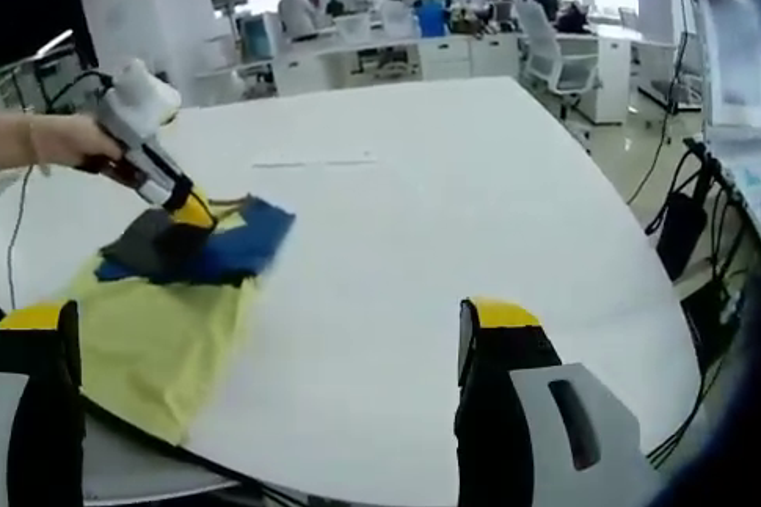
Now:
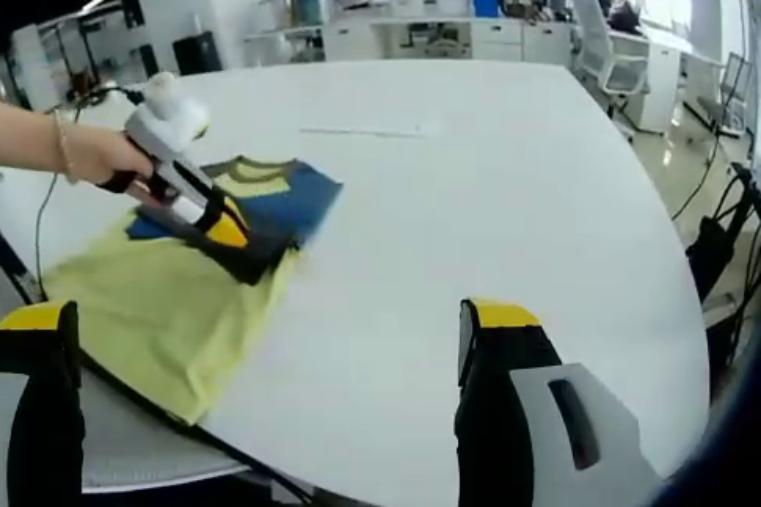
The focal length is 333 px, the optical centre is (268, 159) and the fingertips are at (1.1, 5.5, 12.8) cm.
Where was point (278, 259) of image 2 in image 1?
[239, 288]
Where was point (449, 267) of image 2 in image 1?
[408, 280]
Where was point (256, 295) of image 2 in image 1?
[222, 324]
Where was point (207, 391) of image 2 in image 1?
[186, 414]
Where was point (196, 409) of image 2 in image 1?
[177, 431]
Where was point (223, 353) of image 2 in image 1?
[197, 379]
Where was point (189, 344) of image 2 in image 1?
[164, 372]
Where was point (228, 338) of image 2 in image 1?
[200, 364]
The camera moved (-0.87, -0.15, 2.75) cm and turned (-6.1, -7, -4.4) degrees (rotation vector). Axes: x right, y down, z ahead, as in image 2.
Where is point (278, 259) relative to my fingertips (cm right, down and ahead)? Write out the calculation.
Same point in image 1: (239, 288)
Lens distortion: too large to triangulate
Depth by eye: about 37.8 cm
Right of the camera: about 1.2 cm
Down from the camera: about 11.8 cm
From the fingertips = (right, down, depth) - fingertips = (1.2, 11.8, 37.8) - (1.1, 5.5, 12.8) = (0.1, 6.3, 25.0) cm
Between the fingers? no
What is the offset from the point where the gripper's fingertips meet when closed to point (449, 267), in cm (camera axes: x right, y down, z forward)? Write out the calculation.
Same point in image 1: (408, 280)
Lens distortion: too large to triangulate
Depth by eye: about 30.9 cm
Right of the camera: about 19.7 cm
Down from the camera: about 11.8 cm
From the fingertips = (right, down, depth) - fingertips = (19.7, 11.8, 30.9) - (1.1, 5.5, 12.8) = (18.6, 6.3, 18.1) cm
Between the fingers? no
